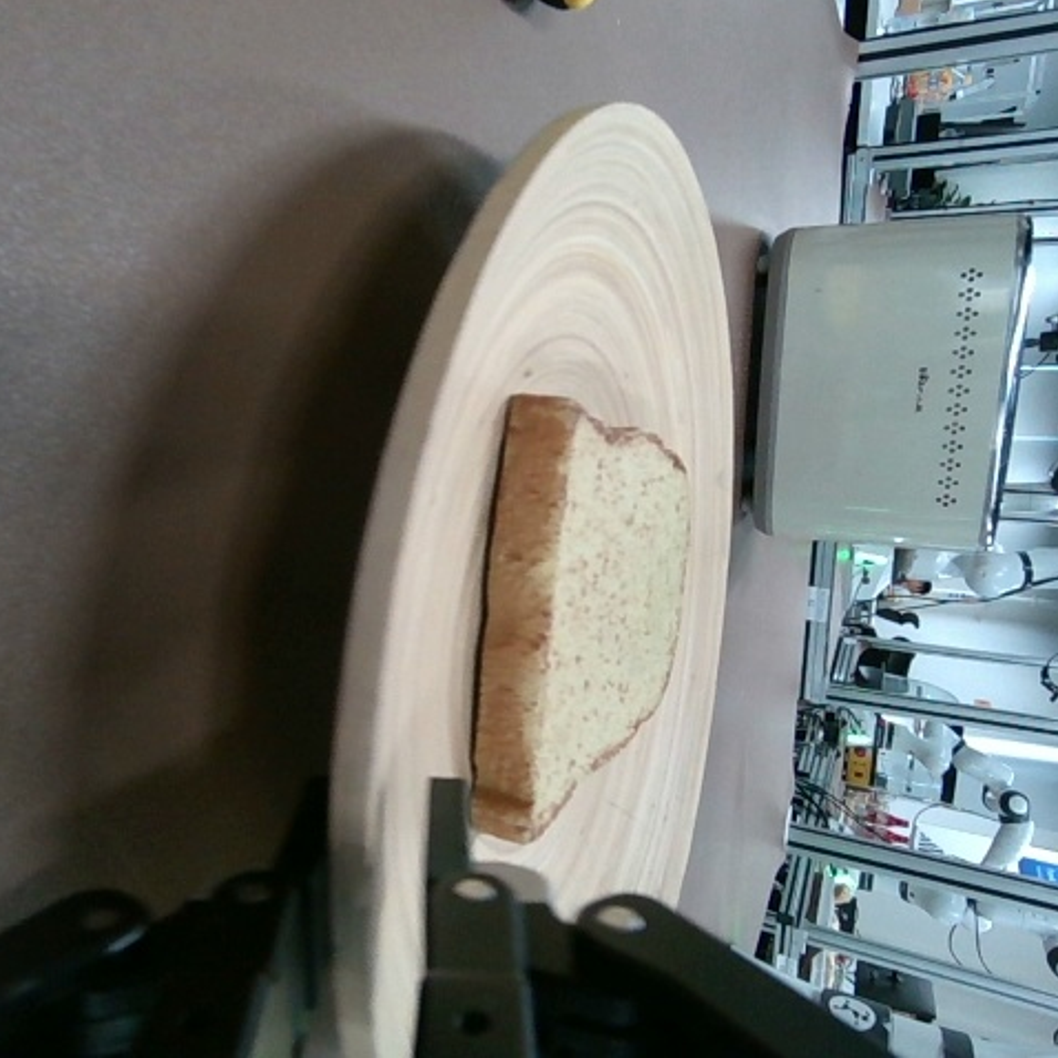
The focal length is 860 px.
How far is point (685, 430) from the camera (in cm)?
34.6
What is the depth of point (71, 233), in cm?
12.6
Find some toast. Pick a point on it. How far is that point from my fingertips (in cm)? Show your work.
Where the fingertips would meet: pixel (387, 860), depth ≈ 16.4 cm
Toast: pixel (589, 605), depth ≈ 24.8 cm
Ahead = object depth − fingertip depth = 24.8 − 16.4 = 8.4 cm
Right of the fingertips ≈ 5.3 cm
Down from the fingertips ≈ -4.2 cm
Straight-line distance = √(ahead² + right² + down²) = √(8.4² + 5.3² + (-4.2)²) = 10.8 cm
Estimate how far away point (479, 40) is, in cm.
23.1
